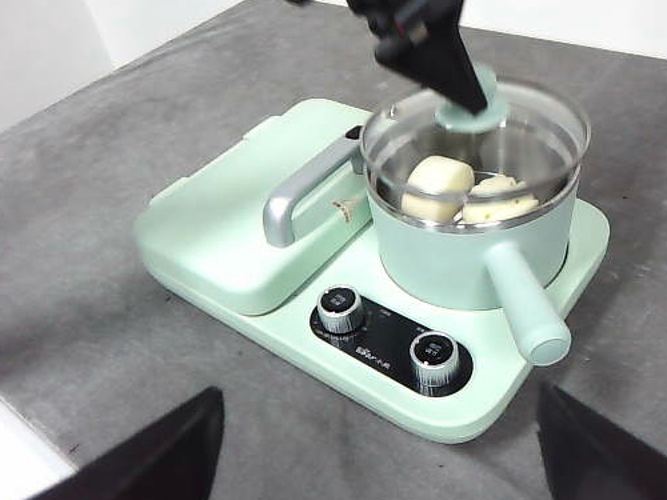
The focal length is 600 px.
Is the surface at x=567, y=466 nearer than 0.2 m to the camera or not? Yes.
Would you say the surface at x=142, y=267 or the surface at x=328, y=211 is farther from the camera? The more distant is the surface at x=142, y=267.
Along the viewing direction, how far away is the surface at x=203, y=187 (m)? Roughly 0.56 m from the viewpoint.
